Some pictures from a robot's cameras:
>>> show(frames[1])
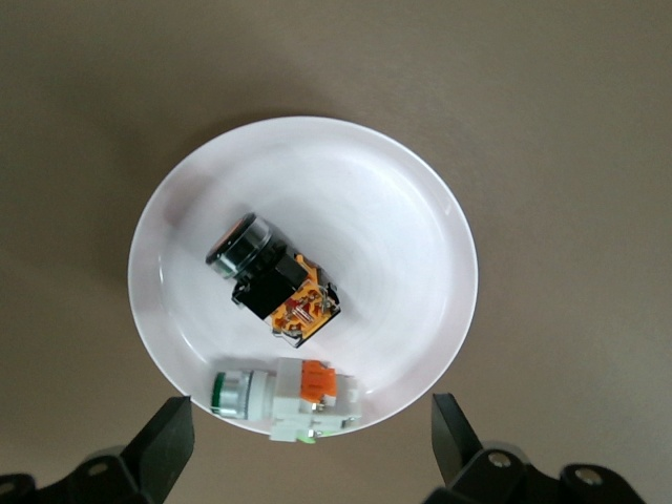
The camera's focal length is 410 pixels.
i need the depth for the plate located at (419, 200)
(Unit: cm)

21.5 centimetres

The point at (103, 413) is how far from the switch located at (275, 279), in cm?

15.7 centimetres

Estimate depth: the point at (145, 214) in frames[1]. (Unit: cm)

19.8 centimetres

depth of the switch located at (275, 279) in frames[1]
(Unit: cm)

19.6 centimetres

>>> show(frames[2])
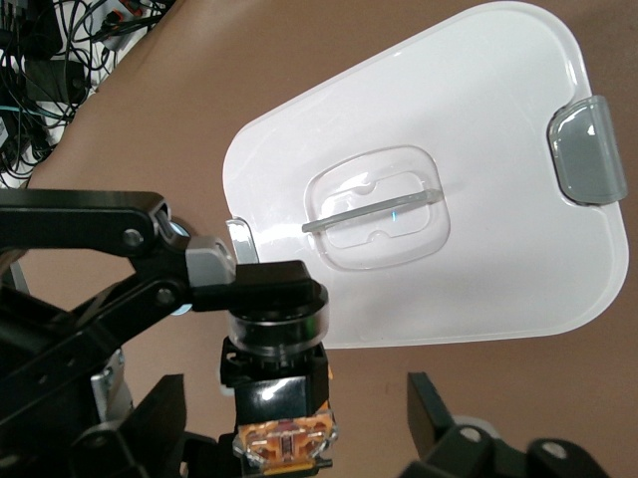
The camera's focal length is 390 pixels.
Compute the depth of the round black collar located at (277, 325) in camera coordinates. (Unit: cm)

12.9 centimetres

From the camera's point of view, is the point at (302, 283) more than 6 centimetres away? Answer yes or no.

yes

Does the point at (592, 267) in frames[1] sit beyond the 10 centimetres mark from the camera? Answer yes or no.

yes

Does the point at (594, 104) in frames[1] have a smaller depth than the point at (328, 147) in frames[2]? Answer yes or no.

yes

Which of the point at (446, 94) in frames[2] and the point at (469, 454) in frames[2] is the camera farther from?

the point at (446, 94) in frames[2]

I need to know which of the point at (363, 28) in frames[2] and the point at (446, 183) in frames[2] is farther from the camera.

the point at (363, 28) in frames[2]

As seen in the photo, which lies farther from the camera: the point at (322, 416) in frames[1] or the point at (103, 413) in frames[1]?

the point at (103, 413) in frames[1]

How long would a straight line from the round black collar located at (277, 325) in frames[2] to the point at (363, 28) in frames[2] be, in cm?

44.2 centimetres

